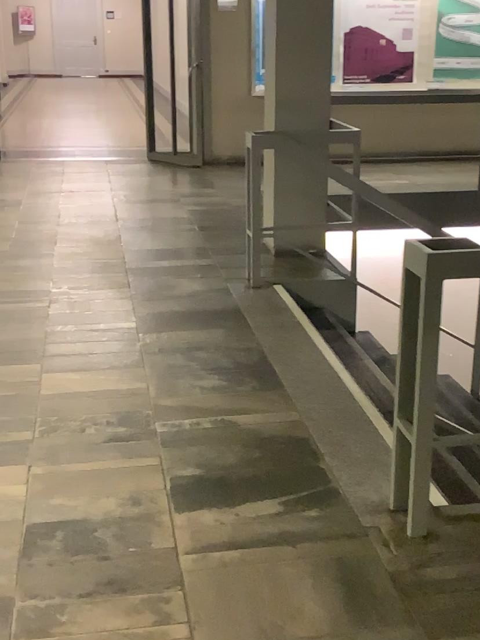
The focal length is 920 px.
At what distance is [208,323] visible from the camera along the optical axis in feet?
15.6

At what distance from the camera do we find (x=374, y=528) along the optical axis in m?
2.87

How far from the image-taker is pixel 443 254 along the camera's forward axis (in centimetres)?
265

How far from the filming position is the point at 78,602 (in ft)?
8.18

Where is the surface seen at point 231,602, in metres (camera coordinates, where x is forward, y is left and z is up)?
(2.50, 0.02, -0.76)

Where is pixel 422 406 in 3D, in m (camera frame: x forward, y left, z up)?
(2.70, -0.54, -0.25)

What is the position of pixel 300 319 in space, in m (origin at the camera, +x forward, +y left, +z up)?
(4.89, -0.32, 0.00)

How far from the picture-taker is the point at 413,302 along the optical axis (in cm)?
266

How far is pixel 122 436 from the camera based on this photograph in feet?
11.4

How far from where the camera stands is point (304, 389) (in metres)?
3.93

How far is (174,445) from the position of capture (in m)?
3.42

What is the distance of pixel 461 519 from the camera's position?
2870 millimetres
